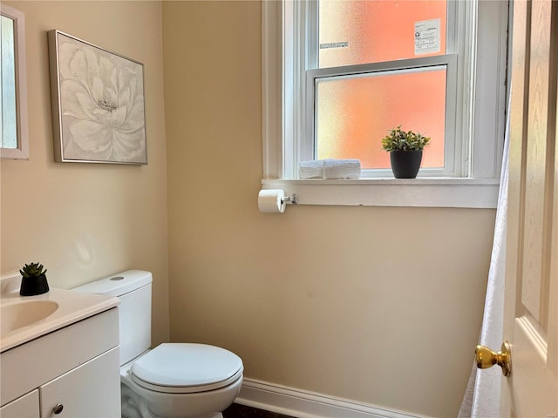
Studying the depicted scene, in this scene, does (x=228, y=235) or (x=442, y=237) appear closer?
(x=442, y=237)

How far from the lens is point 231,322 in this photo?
2.03m

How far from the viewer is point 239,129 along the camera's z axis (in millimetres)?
1942

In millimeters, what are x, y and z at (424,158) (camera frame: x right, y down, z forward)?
(667, -230, 1783)

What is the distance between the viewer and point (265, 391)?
1965 millimetres

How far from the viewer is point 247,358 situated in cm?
201

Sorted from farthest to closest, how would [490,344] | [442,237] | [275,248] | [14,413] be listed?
[275,248] → [442,237] → [490,344] → [14,413]

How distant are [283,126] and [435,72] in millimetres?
722

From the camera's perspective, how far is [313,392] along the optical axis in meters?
1.88

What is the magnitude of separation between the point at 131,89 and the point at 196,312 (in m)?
1.18

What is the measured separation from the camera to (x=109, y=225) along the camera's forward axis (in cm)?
178

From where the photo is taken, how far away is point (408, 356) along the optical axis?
169 centimetres

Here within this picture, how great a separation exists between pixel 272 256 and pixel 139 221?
2.27ft

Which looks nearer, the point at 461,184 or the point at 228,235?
the point at 461,184

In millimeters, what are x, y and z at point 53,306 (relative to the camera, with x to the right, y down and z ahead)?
(-732, 319, 1262)

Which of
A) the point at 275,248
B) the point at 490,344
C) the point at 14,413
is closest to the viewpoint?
the point at 14,413

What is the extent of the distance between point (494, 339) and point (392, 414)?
636 mm

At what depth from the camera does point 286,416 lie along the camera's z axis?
6.23ft

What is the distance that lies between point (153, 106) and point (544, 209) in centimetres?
187

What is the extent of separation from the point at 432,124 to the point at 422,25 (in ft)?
1.48

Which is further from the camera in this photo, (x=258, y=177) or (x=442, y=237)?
(x=258, y=177)

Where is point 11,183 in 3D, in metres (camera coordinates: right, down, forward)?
(-0.94, -0.09, 1.37)

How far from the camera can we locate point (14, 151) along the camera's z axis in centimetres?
132
